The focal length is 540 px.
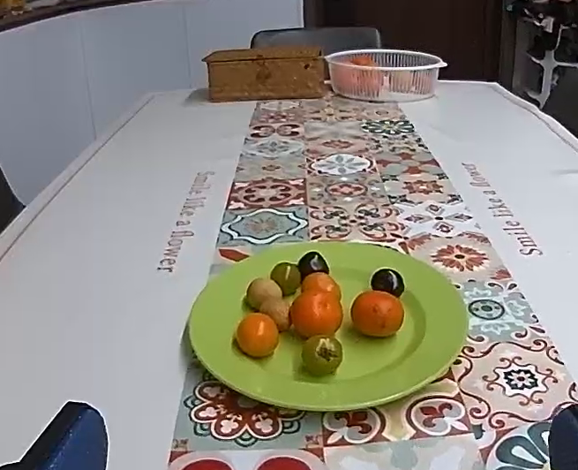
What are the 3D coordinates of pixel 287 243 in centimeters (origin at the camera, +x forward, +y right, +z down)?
(56.1, -0.2, 0.9)

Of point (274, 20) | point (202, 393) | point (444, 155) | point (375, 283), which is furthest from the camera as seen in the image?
point (274, 20)

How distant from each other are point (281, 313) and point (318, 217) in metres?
0.22

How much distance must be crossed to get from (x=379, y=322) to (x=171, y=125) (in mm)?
724

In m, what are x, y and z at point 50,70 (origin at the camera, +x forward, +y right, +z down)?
(1.668, -0.817, -0.561)

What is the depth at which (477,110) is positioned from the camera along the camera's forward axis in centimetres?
101.4

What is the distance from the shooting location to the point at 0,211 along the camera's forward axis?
3.669 feet

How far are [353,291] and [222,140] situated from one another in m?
0.51

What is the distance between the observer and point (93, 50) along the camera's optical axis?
1.96 metres

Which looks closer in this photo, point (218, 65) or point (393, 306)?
point (393, 306)

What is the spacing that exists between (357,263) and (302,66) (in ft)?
2.37

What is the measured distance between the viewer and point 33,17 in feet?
5.00

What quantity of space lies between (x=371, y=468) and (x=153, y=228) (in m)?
0.40

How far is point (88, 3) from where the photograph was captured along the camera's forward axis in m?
1.88

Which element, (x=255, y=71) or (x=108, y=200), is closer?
(x=108, y=200)

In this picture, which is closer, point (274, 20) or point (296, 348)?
point (296, 348)

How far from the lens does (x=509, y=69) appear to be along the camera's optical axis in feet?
7.39

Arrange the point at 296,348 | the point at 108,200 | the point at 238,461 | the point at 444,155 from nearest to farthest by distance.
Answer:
the point at 238,461
the point at 296,348
the point at 108,200
the point at 444,155

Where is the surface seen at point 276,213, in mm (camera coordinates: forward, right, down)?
(630, -14, -25)

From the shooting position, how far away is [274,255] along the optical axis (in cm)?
49.8

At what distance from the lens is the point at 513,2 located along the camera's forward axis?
2114mm

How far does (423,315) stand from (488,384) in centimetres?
8.3

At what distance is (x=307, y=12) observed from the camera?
6.560 feet
